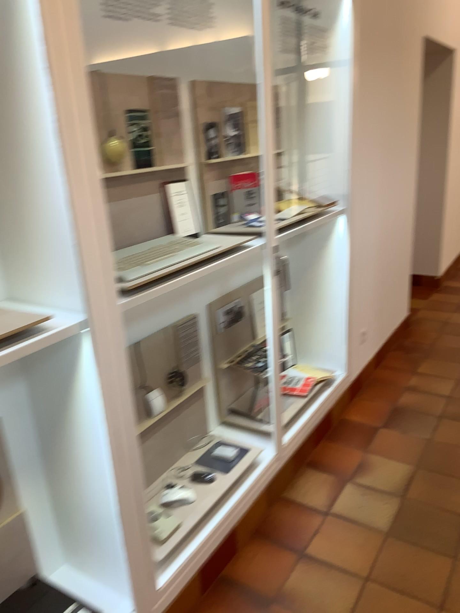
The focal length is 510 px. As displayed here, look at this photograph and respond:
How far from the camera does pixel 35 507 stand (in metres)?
1.63

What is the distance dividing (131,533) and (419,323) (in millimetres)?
3267

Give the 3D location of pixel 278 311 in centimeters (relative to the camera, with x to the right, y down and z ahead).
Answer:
(21, 5, 220)

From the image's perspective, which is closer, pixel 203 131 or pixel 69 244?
pixel 69 244

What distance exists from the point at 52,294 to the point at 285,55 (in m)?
1.93

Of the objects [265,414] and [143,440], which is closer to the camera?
[143,440]

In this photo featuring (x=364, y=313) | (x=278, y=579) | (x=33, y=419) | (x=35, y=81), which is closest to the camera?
(x=35, y=81)

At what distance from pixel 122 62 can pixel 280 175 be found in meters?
1.14

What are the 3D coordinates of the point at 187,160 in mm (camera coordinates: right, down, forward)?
(-169, -559, 2049)

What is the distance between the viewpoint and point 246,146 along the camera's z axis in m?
2.27

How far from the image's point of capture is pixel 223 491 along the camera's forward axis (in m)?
2.07

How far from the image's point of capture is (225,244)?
6.22 feet

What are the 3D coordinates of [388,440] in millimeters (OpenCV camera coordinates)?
(821, 726, 2633)

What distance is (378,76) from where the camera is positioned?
9.61 feet

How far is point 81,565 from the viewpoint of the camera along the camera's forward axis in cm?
173

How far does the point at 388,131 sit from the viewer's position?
2.99 meters

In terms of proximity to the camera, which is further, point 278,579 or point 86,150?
point 278,579

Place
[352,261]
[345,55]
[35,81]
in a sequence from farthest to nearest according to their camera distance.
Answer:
[352,261] > [345,55] > [35,81]

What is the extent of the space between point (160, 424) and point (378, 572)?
998 millimetres

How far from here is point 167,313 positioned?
174cm

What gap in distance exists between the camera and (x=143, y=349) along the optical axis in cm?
201

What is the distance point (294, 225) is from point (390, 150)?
3.20ft

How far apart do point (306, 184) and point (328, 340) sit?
891 mm
